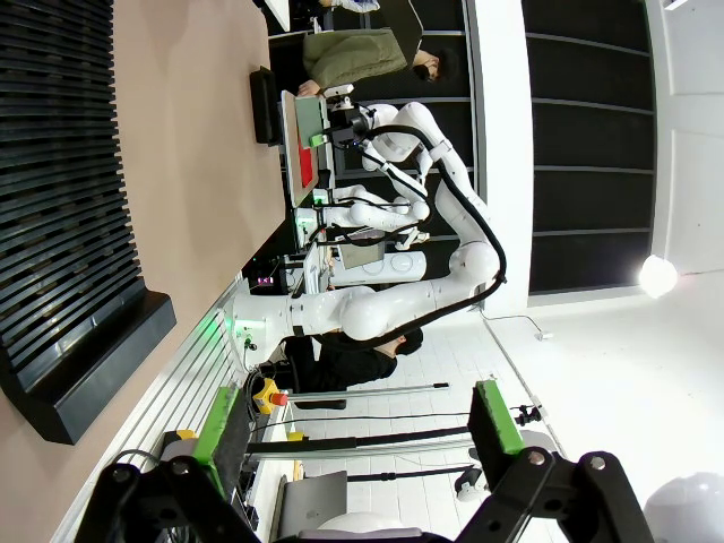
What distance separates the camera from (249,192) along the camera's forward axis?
0.800 m

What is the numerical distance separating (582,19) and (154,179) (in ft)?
19.189

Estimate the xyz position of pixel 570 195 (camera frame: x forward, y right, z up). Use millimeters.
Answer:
(5027, 2855, 1126)

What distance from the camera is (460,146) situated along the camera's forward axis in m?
4.919

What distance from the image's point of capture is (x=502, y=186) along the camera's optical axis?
15.645 ft

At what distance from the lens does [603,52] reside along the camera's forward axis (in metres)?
4.238

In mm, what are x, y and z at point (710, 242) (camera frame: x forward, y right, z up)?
(3911, 4530, 454)

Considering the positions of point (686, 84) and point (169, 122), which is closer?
point (169, 122)

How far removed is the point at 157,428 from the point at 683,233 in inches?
247.71

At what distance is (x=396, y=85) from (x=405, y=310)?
4.393 metres

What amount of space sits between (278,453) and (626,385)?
4232 mm

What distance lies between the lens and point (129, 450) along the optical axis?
0.498 meters

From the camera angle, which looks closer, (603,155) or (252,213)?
(252,213)

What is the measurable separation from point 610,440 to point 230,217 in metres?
3.771

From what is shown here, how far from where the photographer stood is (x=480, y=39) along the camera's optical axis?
408.4cm

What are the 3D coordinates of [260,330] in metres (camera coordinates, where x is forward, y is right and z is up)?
(1.024, -0.258, -0.136)

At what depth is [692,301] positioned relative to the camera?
14.530 ft

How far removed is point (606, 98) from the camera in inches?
176.80

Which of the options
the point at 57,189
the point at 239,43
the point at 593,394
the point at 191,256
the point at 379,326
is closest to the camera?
the point at 57,189

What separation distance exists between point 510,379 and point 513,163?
2.561 meters

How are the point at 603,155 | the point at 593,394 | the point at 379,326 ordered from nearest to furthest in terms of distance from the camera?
the point at 379,326 → the point at 593,394 → the point at 603,155

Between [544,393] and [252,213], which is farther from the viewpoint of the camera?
[544,393]

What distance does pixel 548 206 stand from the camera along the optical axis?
5.092 meters
